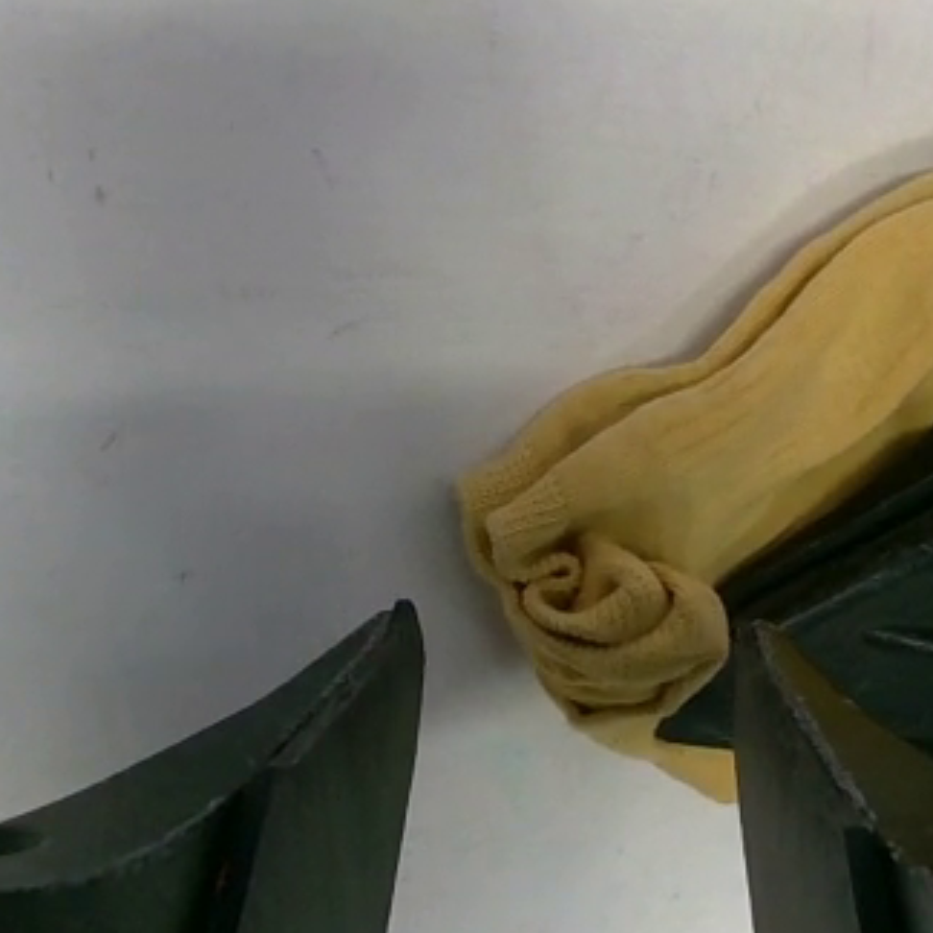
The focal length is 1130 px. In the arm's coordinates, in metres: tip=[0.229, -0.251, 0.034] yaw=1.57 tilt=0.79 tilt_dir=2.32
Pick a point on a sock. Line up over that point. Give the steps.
Sock: at (683, 516)
Where the gripper would land: (513, 598)
Gap right in the image: about 0.027 m
Gap up in the image: about 0.008 m
Image right, in the arm's axes = (cos(yaw), sin(yaw)) = (cos(1.57), sin(1.57)) = (0.001, 1.000)
Image up, in the arm's axes = (-sin(yaw), cos(yaw)) = (-1.000, 0.001)
Move = gap right * image right + gap up * image up = 0.027 * (0.001, 1.000) + 0.008 * (-1.000, 0.001) = (-0.008, 0.027) m
New position = tip + move = (0.229, -0.251) + (-0.008, 0.027) = (0.221, -0.224) m
Length of the move = sqrt((-0.008)^2 + 0.027^2) = 0.028 m
Lined up before the move (within 0.02 m)? 0.028 >= 0.02, so no
